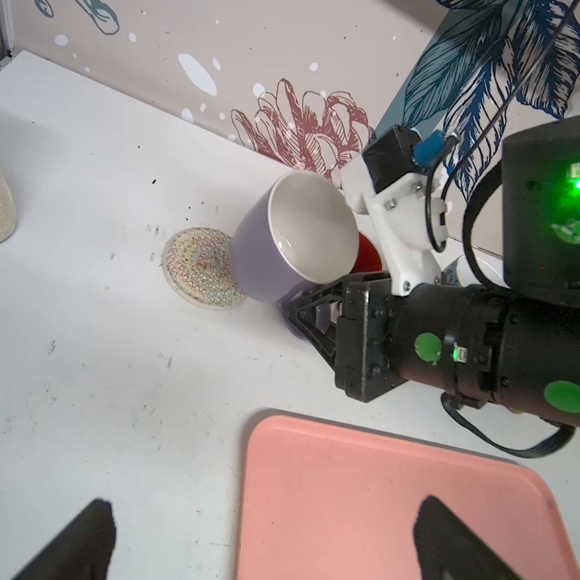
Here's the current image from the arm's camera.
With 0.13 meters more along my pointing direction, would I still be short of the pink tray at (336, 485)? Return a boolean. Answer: true
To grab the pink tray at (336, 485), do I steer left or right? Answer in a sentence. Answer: Aligning the TCP with the pink tray at (336, 485) requires a shift to the right.
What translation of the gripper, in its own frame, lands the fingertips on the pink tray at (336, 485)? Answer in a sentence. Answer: Measured from the fingertips in gripper coordinates, the pink tray at (336, 485) lies 0.070 meters right, 0.200 meters down and 0.167 meters forward.
